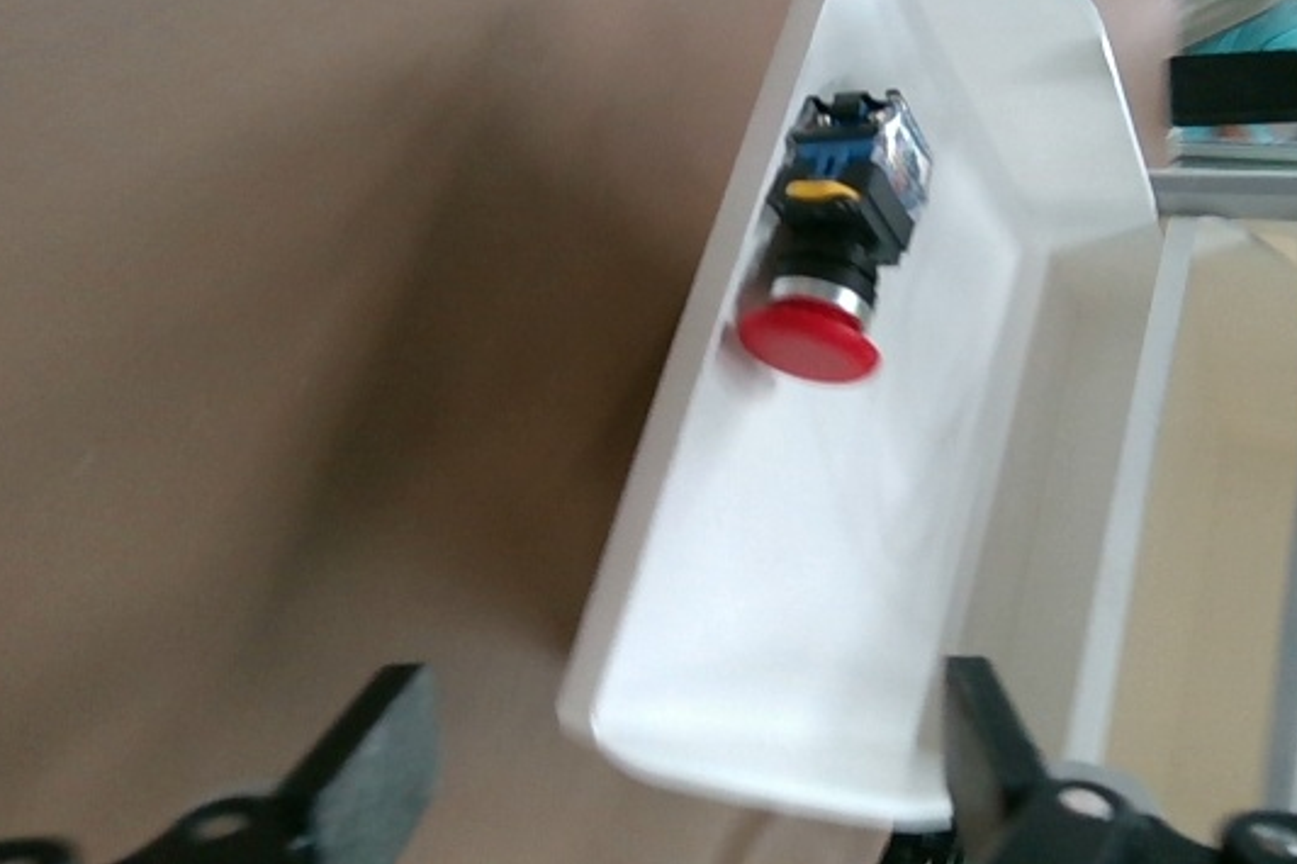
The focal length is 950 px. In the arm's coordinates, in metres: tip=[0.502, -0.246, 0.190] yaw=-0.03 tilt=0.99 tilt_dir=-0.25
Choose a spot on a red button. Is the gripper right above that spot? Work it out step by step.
Red button: at (806, 339)
Where the gripper would land: (156, 461)
Offset right in the image ≈ 0.083 m
Offset up in the image ≈ 0.040 m
Image right, in the arm's axes = (cos(yaw), sin(yaw)) = (cos(-0.03), sin(-0.03)) = (1.000, -0.030)
Image up, in the arm's axes = (-sin(yaw), cos(yaw)) = (0.030, 1.000)
Move = offset right * image right + offset up * image up = 0.083 * (1.000, -0.030) + 0.040 * (0.030, 1.000) = (0.084, 0.038) m
New position = tip + move = (0.502, -0.246) + (0.084, 0.038) = (0.586, -0.208) m
Length of the move = sqrt(0.084^2 + 0.038^2) = 0.092 m
Lined up (within 0.02 m)? 0.092 >= 0.02, so no
